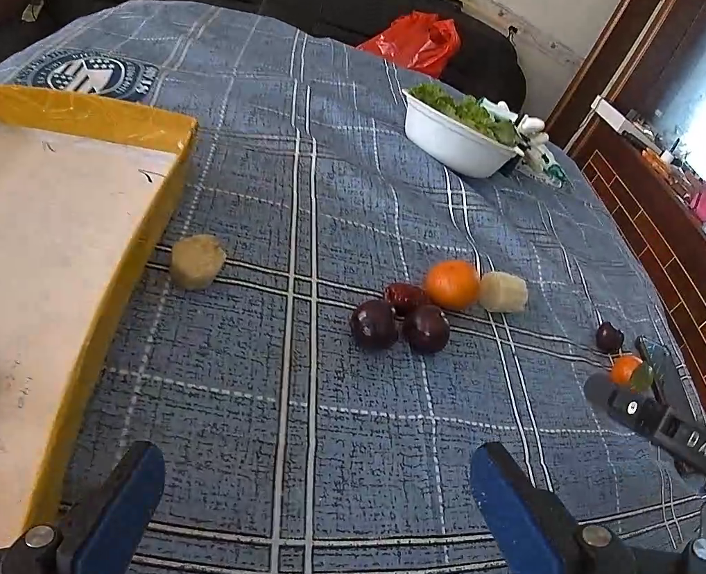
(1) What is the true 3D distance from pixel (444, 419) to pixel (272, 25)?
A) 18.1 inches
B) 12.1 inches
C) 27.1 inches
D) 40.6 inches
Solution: C)
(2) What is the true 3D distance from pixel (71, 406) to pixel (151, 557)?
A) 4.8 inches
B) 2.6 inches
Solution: B)
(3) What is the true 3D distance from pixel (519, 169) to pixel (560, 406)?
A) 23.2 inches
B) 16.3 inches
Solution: B)
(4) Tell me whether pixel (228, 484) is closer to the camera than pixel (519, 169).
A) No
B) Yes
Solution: B)
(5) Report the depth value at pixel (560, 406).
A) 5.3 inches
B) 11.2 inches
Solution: B)
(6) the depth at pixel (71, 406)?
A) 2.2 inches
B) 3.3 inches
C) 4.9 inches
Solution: C)
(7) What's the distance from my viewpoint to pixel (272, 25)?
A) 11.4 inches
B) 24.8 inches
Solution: B)
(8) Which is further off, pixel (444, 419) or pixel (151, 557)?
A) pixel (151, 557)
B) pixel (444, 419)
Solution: B)
